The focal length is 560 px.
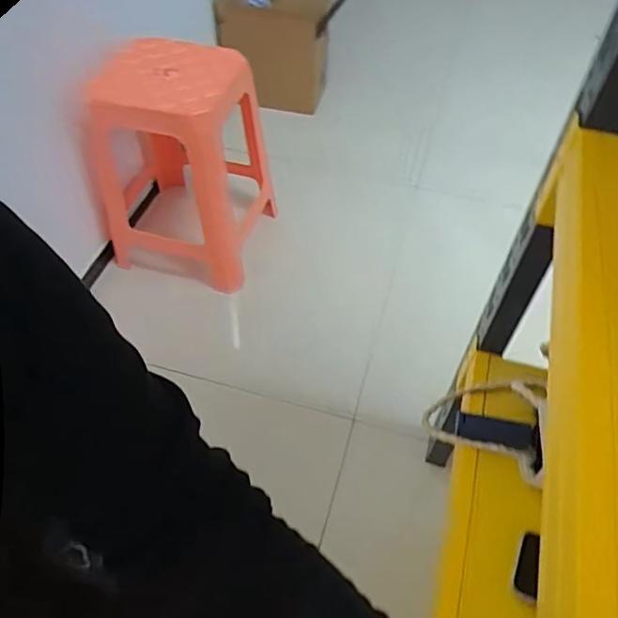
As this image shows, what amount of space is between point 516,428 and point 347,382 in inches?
27.88

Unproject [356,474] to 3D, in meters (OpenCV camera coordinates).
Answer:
(0.100, 0.349, 1.181)

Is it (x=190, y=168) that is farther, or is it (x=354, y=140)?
(x=354, y=140)

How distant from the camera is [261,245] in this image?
1.381 metres

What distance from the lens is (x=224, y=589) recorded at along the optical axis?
1.130 feet

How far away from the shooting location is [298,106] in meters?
1.893

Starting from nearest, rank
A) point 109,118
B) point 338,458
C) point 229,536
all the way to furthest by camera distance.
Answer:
1. point 229,536
2. point 109,118
3. point 338,458

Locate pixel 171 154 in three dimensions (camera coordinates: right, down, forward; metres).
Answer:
(-0.345, -0.387, 1.406)

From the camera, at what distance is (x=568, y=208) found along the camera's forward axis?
0.540 meters

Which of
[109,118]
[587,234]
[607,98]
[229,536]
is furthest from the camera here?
[109,118]

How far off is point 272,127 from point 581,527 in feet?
5.055

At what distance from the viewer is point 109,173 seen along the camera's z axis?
1.175 metres

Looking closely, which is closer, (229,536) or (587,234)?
(229,536)

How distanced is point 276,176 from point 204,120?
0.705 metres

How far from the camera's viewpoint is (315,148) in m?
1.702

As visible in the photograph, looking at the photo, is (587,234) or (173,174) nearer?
(587,234)

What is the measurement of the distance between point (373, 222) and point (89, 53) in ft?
3.016

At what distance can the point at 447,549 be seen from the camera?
66.1 cm

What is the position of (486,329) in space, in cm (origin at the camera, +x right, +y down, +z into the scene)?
(25.1, 2.9, 79.5)

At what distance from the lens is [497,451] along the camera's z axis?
0.704m

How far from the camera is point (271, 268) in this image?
1.374m

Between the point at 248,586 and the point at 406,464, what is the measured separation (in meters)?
0.845

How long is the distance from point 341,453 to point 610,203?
2.599ft
